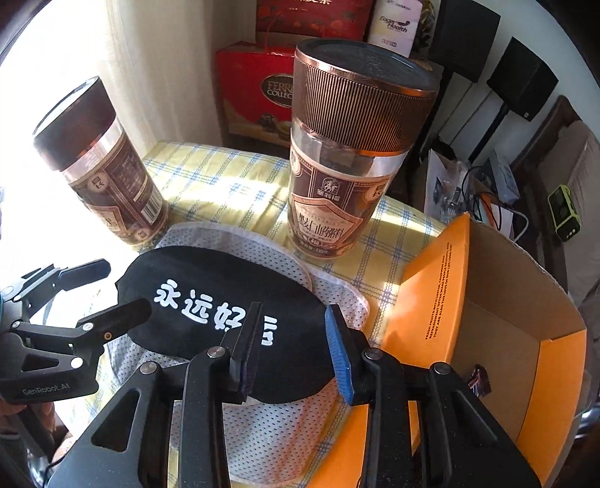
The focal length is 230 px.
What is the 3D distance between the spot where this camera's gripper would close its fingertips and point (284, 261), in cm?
6.0

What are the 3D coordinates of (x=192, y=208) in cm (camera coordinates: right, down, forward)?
(-10.3, -4.2, 21.8)

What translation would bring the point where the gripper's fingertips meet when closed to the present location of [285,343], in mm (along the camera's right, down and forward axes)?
(-6, 26, 15)

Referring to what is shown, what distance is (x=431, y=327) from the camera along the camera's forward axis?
0.108 meters

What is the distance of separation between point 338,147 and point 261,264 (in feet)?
0.373

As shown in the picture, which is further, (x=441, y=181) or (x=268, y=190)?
(x=441, y=181)

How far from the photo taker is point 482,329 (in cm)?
17.5

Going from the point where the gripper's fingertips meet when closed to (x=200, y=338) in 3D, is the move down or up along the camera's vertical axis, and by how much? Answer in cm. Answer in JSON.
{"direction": "down", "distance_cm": 2.6}

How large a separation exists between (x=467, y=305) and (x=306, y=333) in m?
0.178

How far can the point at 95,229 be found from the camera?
0.674ft

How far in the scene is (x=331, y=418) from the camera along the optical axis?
0.143 m

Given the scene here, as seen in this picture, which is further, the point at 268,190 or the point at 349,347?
the point at 268,190

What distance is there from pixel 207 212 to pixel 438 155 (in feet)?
1.791

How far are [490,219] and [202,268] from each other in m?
0.658

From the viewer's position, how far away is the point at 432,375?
0.061m

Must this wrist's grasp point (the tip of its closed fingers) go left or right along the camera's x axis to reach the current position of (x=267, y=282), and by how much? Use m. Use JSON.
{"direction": "left", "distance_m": 0.020}

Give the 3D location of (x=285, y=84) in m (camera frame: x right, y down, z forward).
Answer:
(-0.015, -0.316, 0.361)

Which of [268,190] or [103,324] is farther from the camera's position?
[268,190]

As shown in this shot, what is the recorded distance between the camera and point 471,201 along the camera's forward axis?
411mm

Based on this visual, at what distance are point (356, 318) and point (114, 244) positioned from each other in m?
0.253

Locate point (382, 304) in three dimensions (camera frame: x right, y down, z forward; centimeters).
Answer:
(7.8, 4.8, 18.8)

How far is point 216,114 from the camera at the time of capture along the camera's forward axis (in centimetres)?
37.0

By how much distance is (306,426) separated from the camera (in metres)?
0.127

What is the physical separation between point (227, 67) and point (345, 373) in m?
0.520

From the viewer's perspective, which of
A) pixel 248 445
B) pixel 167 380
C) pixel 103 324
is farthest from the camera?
pixel 248 445

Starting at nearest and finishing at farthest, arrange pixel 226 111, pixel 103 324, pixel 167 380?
pixel 167 380, pixel 103 324, pixel 226 111

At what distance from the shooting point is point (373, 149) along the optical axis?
0.283 feet
